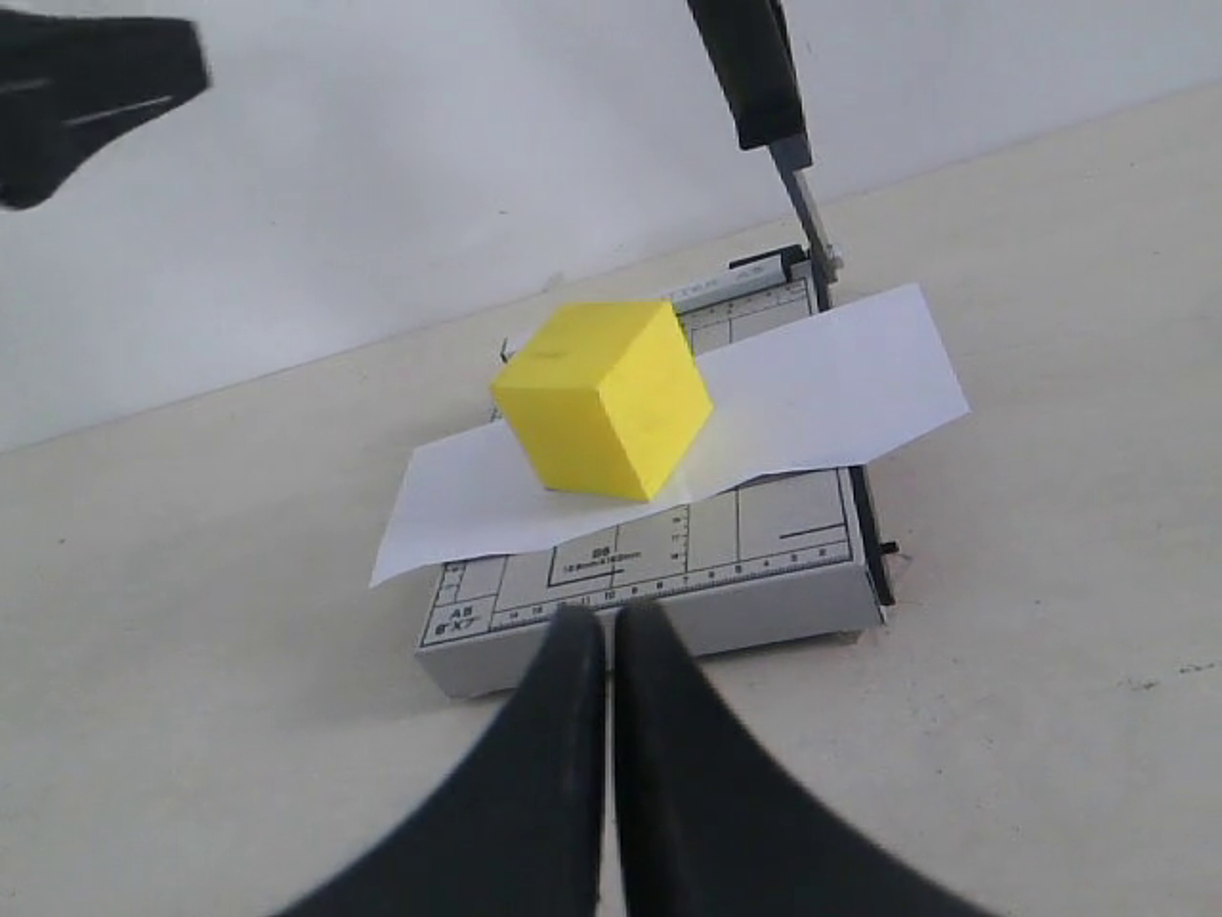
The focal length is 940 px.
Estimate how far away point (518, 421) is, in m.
0.394
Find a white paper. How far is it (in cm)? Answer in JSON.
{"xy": [829, 390], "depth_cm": 39.5}
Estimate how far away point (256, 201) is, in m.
0.666
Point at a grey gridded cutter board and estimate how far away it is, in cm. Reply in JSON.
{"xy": [753, 564], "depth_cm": 33.4}
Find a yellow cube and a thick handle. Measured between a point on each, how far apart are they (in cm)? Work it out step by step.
Yellow cube: pixel (604, 402), depth ≈ 35.6 cm
Thick handle: pixel (745, 33), depth ≈ 26.5 cm
Offset across the image ≈ 10.9 cm
Depth offset = 35.6 − 26.5 = 9.1 cm
Total distance = √(offset across the image² + depth offset²) = √(10.9² + 9.1²) = 14.2 cm
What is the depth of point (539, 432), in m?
0.391
